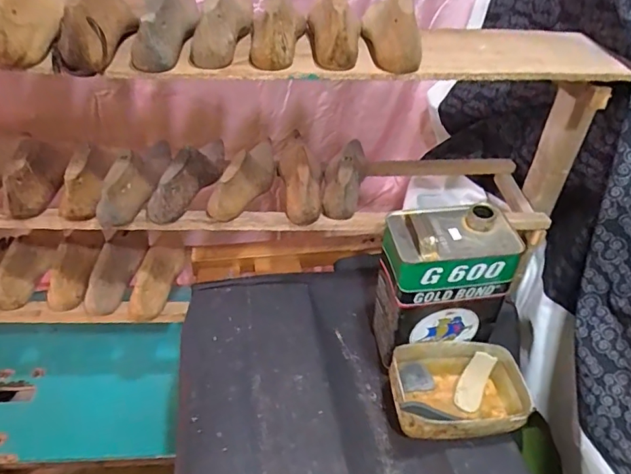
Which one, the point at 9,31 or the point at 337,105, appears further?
the point at 337,105

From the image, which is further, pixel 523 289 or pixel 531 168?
pixel 523 289

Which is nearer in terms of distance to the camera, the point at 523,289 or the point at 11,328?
the point at 523,289

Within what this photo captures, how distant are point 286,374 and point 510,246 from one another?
376mm

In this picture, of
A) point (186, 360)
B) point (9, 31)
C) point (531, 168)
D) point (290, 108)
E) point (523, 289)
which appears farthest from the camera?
point (290, 108)

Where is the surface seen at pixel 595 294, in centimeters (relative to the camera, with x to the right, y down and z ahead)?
(43.0, 8.9, 73.3)

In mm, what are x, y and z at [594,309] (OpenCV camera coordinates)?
(432, 113, 737)

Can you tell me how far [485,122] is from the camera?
100.8 centimetres

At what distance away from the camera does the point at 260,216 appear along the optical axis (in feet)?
2.48

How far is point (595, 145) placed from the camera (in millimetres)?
756

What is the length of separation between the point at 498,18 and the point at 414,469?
0.91m

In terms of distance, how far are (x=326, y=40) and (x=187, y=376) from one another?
0.51 metres

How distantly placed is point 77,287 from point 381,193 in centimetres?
81.5

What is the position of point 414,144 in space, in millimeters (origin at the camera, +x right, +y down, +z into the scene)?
(263, -245, 1261)

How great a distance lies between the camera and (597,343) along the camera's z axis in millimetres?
733

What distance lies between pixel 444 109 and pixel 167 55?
69.6 cm

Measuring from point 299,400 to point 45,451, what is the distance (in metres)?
0.55

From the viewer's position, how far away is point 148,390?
39.94 inches

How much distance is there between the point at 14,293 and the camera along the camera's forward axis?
842 mm

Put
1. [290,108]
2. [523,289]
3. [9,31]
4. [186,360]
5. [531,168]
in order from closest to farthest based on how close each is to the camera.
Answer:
[9,31] < [186,360] < [531,168] < [523,289] < [290,108]

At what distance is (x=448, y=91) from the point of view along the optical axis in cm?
111.6

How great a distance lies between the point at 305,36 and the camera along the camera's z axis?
736 mm

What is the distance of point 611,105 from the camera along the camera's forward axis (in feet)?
2.29
